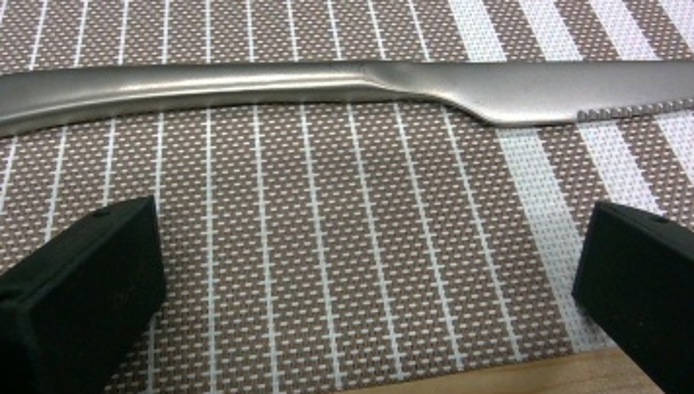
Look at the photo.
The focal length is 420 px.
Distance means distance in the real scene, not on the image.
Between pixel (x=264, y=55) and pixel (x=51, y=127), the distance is 6 centimetres.
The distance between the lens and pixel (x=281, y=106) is 12 centimetres.
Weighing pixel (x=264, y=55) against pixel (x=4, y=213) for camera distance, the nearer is pixel (x=4, y=213).
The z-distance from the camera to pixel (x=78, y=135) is 11 centimetres.
